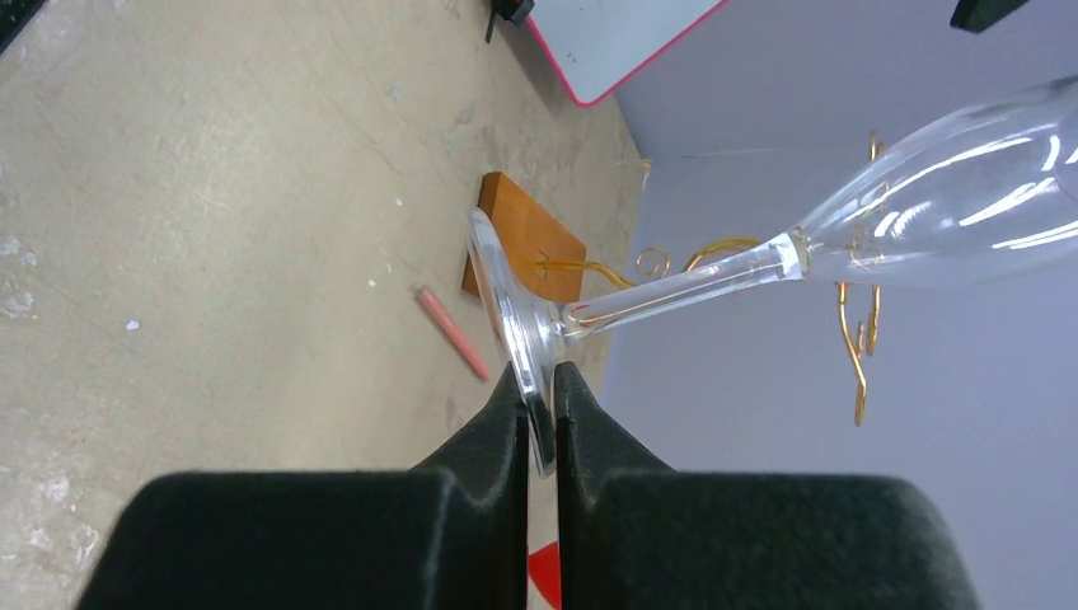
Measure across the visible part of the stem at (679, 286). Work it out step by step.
True size ~ 6.5 cm
Edge pixels: (562, 319), (797, 254)
Size in pixels = sqrt((797 - 562)**2 + (319 - 254)**2) = 244 px
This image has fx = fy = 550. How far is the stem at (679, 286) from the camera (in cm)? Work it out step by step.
Distance from the camera = focal length * true size / size in pixels = 550 * 6.5 / 244 = 14.7 cm
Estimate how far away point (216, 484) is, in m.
0.03
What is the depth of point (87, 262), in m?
0.26
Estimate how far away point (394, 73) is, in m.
0.43
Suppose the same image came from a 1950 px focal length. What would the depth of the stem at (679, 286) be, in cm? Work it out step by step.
Distance from the camera = focal length * true size / size in pixels = 1950 * 6.5 / 244 = 51.9 cm
